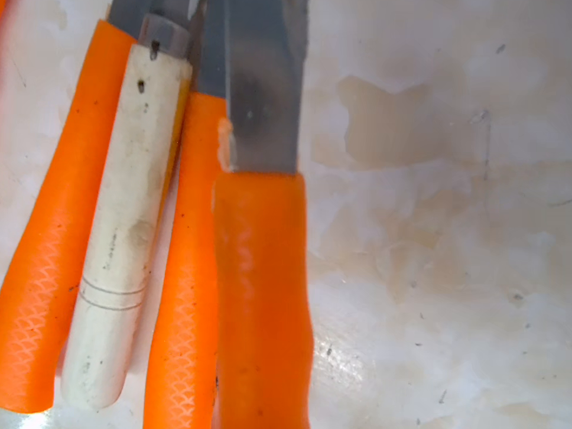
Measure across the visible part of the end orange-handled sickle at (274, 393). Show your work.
True span ~ 1.7 cm
Edge pixels: (218, 393), (308, 393)
Apparent span = 308 - 218 = 90 px
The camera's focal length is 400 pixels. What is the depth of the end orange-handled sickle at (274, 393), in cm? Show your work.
Distance = focal length * true span / apparent span = 400 * 1.7 / 90 = 7.6 cm
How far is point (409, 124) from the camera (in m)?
0.140
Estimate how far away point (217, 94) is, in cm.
13.9
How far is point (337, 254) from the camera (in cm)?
15.4
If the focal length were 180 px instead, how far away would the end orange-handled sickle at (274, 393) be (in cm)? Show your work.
Distance = focal length * true span / apparent span = 180 * 1.7 / 90 = 3.4 cm
